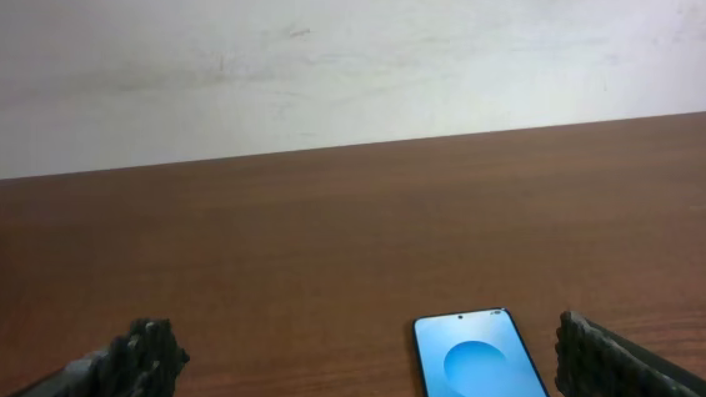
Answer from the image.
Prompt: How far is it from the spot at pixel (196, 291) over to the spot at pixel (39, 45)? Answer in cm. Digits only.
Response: 42.0

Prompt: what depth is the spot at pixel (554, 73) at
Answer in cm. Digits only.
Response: 56.8

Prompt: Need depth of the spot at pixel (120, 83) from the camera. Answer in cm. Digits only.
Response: 56.2

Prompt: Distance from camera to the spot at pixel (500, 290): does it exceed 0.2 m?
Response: yes

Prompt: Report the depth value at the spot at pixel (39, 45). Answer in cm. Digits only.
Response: 53.7

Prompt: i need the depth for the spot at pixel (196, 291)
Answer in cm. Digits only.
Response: 37.2

